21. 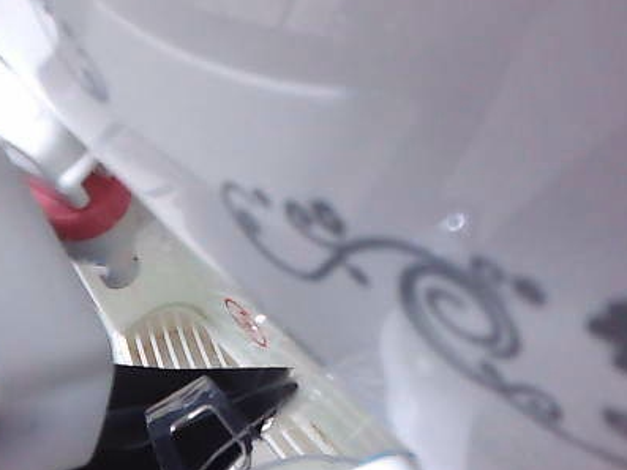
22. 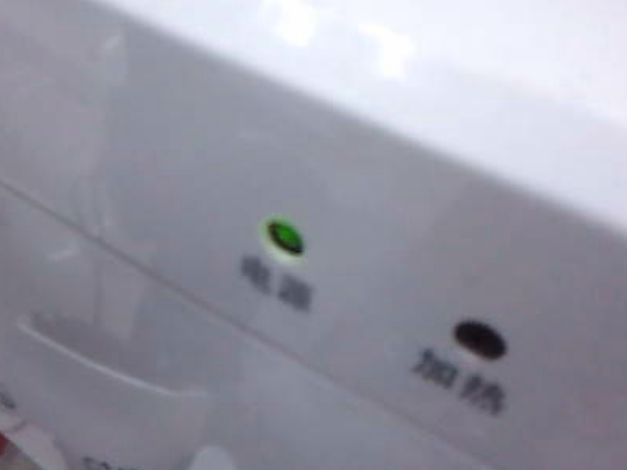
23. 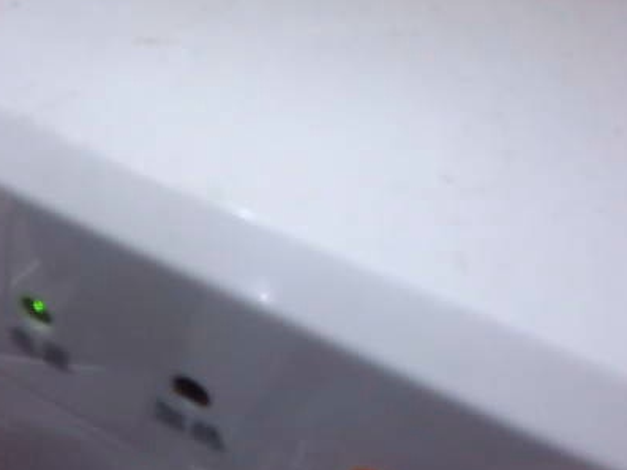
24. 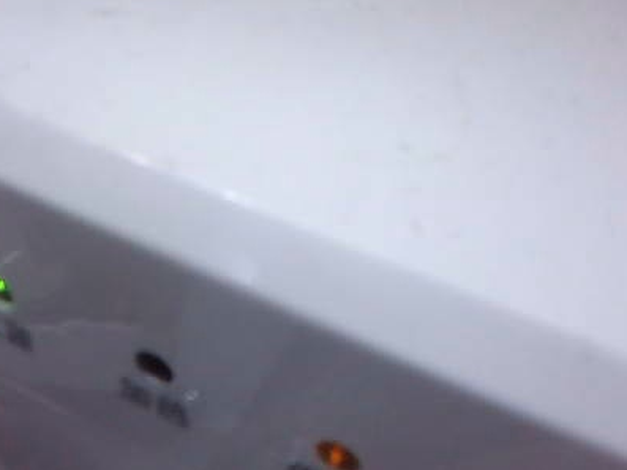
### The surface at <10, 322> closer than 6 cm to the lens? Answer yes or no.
no

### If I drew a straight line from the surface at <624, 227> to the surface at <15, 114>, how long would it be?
6.6 cm

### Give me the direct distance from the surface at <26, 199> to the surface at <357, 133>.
3.8 cm

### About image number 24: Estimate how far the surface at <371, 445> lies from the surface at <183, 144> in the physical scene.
3.8 cm

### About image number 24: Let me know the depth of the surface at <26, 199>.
7.7 cm

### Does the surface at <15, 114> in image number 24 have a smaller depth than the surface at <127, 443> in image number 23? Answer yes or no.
yes

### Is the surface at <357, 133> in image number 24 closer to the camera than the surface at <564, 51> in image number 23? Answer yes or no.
yes

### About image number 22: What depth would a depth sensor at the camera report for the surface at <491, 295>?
7.1 cm

